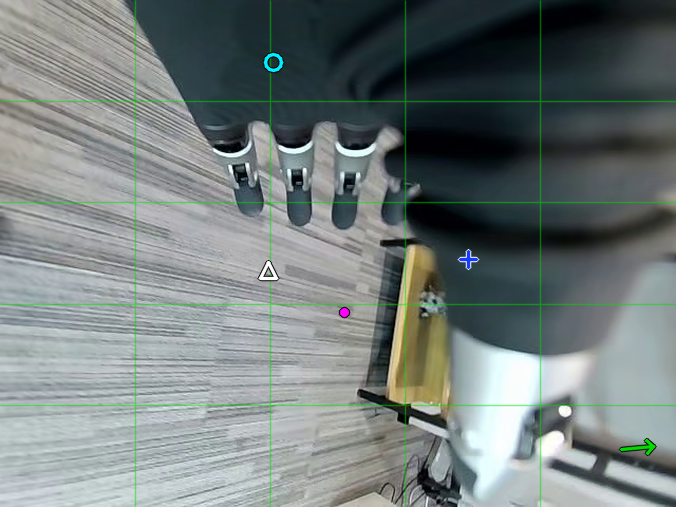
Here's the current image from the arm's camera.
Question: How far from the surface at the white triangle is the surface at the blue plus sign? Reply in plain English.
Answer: It comes to 76.0 centimeters.

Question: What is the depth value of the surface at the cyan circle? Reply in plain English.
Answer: 6.0 centimeters.

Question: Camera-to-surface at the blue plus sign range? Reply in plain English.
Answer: The camera is 6.2 centimeters from the surface at the blue plus sign.

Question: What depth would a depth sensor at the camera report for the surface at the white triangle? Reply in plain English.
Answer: It's 79.3 centimeters away.

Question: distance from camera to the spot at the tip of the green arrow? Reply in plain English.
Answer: About 77.4 centimeters from the camera.

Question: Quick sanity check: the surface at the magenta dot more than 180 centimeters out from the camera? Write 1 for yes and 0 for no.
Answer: 0

